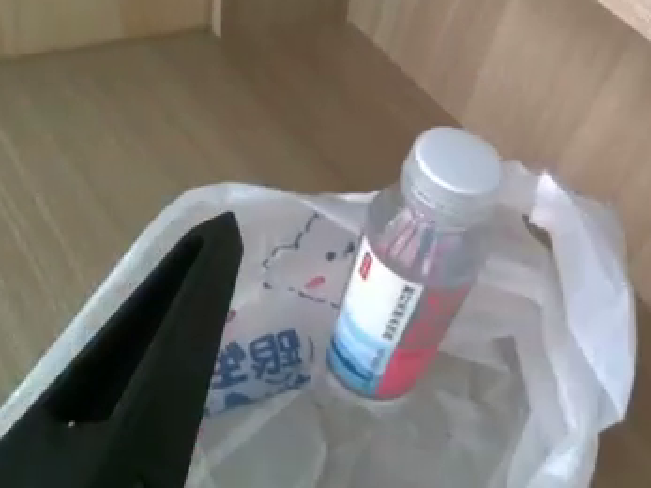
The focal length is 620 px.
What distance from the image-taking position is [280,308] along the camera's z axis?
329 mm

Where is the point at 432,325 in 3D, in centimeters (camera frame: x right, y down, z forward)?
(4.8, 3.6, 27.0)

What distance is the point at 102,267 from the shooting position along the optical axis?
1.247ft

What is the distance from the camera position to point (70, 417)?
8.1 centimetres

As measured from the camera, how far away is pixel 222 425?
0.325m

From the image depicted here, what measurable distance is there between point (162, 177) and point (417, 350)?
0.226 m

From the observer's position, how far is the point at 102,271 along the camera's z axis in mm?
378

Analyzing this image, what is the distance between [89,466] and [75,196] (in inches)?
14.35

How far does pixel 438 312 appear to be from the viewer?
0.860 feet

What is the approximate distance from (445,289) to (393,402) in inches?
4.17

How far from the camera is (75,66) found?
477 millimetres

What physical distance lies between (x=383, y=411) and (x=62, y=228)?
0.724 feet

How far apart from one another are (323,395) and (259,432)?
3.7 cm

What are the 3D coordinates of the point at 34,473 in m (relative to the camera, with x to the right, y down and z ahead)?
(-0.031, 0.025, 0.071)

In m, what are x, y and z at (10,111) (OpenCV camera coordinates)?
(-0.205, -0.087, 0.443)

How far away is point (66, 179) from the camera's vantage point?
0.416m

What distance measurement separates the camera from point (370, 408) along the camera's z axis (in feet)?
1.078
